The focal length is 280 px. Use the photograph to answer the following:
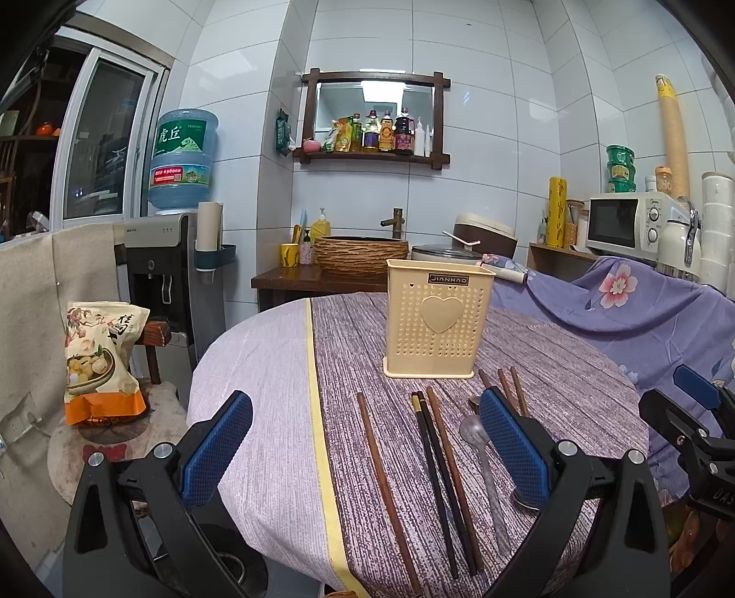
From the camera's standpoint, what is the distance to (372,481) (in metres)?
0.209

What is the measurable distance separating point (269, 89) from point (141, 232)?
748mm

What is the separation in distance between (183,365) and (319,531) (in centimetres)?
96.8

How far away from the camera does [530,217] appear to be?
130.4 centimetres

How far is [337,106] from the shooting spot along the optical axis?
47.52 inches

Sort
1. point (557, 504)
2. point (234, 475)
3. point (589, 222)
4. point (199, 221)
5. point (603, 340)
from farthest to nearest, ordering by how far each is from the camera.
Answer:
point (589, 222)
point (199, 221)
point (603, 340)
point (234, 475)
point (557, 504)

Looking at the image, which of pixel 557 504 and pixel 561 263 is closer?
pixel 557 504

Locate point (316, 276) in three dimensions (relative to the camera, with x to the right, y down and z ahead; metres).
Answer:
(-0.195, -0.125, 1.059)

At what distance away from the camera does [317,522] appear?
0.164 metres

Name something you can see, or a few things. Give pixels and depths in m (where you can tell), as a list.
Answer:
- table (257,391): 0.328 m
- snack bag (99,359)
- microwave (632,226)
- water dispenser (179,249)
- cream perforated utensil holder (438,324): 0.362 m

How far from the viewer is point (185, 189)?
0.785 meters

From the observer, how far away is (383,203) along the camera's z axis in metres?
1.343

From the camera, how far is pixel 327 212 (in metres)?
1.369

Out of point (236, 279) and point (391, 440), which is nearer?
point (391, 440)

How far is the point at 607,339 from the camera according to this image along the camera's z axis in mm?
609

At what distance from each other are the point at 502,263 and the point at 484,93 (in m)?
1.035

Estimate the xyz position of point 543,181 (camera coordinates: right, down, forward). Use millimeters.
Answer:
(983, -713, 1236)

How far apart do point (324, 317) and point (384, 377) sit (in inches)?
10.07
